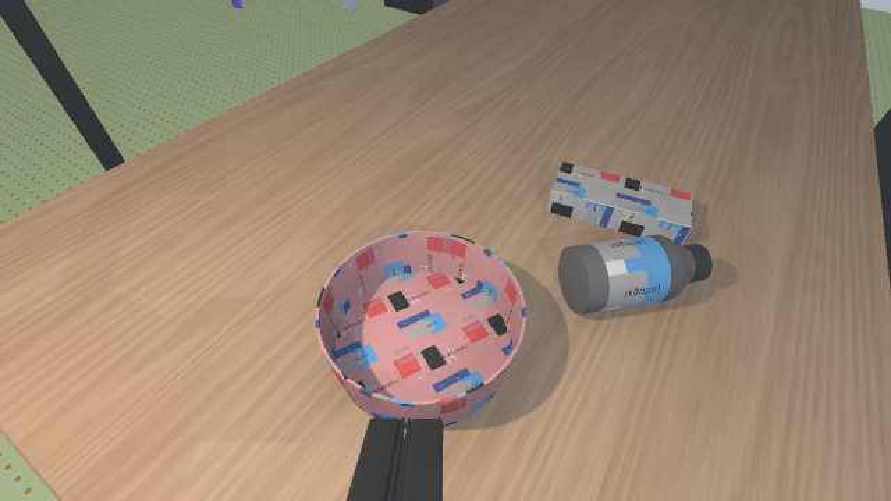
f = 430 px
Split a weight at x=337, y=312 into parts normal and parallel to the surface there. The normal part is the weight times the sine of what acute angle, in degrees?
7 degrees.
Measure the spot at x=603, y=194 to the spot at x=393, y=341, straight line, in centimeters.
23.4 centimetres.
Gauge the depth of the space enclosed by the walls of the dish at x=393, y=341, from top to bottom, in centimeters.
4.2 centimetres.
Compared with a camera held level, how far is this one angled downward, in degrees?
47 degrees.
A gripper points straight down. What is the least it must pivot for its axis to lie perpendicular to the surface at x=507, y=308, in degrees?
84 degrees.
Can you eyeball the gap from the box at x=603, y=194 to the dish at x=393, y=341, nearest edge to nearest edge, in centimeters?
11.8 centimetres.
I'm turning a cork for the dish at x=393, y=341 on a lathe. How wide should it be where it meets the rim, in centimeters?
13.2 centimetres.
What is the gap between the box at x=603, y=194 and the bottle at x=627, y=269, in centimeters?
2.7 centimetres.
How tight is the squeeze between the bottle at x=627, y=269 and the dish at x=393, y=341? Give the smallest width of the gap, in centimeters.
5.0 centimetres.
